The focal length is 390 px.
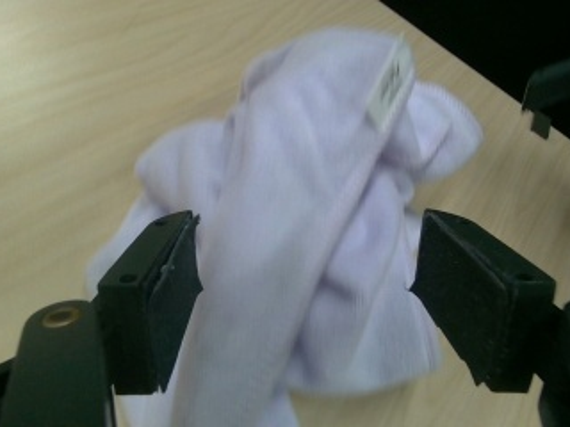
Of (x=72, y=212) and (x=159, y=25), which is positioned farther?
(x=159, y=25)

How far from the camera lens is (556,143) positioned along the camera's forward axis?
0.429 m

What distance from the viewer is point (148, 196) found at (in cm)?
23.0

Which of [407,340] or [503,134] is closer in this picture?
[407,340]

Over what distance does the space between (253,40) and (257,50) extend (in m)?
0.015

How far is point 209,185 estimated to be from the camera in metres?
0.223

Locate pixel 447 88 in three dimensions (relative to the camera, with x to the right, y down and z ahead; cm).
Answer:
(17.5, -13.5, 42.1)

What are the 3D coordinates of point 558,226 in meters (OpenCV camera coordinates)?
(0.242, 0.012, 0.350)

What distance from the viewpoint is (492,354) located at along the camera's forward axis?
0.238 feet

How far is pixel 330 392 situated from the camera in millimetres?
204

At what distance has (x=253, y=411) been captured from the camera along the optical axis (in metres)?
0.176

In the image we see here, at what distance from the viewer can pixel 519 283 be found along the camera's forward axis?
6.7 cm

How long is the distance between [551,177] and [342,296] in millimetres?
308

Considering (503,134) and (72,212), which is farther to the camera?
(503,134)

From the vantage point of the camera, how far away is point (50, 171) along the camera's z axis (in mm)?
219

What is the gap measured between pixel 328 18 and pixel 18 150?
33.3 centimetres

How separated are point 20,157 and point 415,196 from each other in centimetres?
27.5
